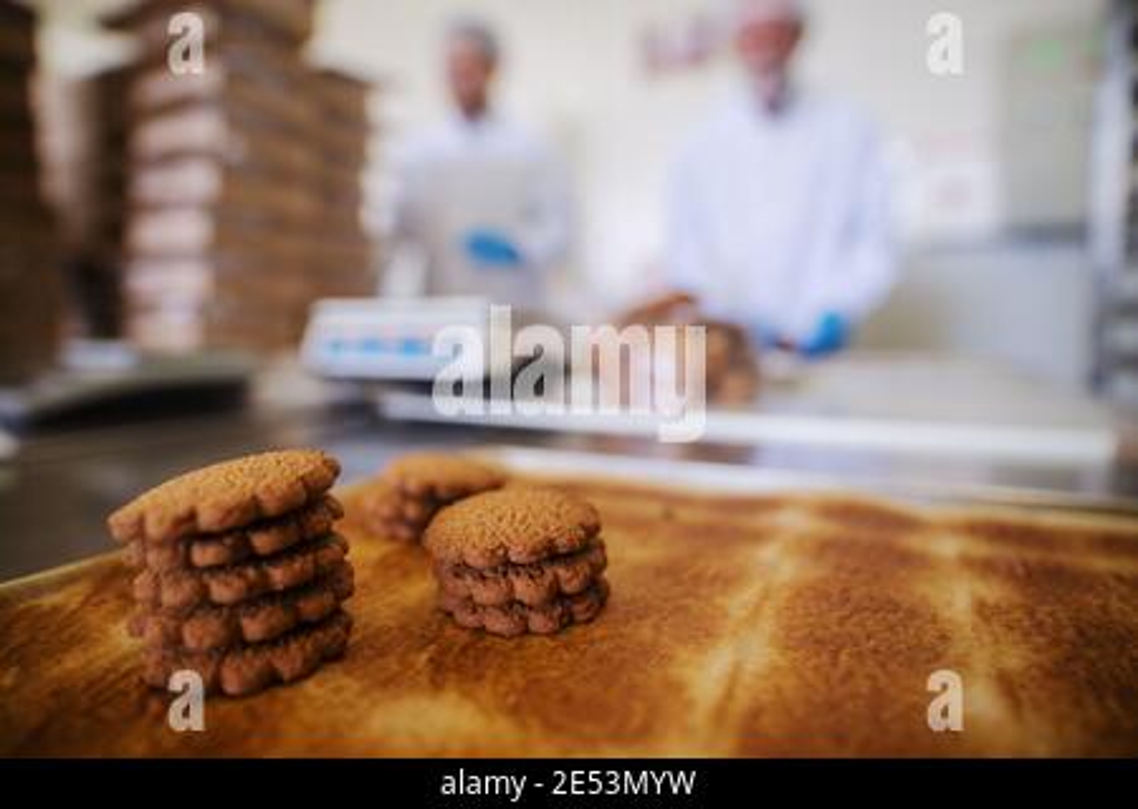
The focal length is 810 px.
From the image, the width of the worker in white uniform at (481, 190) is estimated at 0.48 m.
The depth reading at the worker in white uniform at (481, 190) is 2.32 m.
